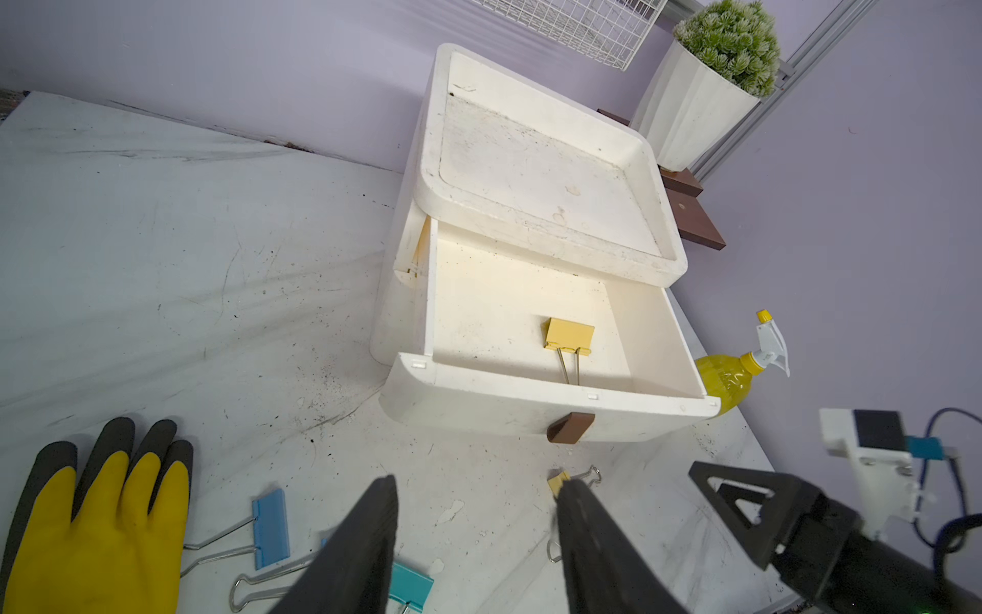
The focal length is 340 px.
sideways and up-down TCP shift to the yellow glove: Left by 11 inches and down by 7 inches.
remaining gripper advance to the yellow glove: 3 inches.
